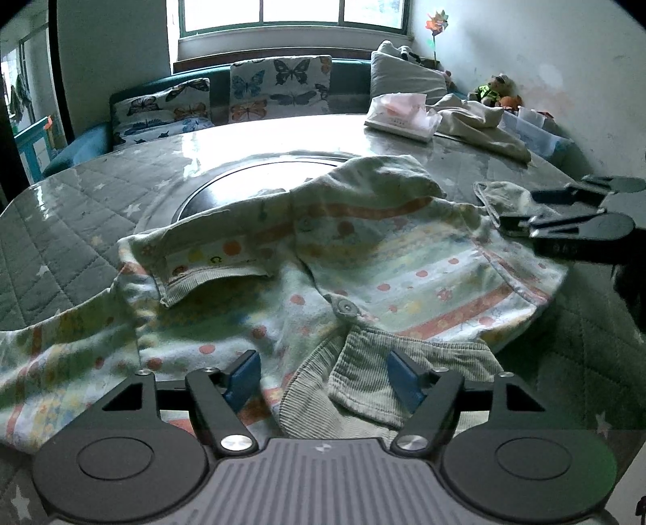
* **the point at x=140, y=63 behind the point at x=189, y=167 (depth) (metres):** 0.847
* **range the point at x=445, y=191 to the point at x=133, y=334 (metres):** 0.352
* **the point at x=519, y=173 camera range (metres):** 0.417
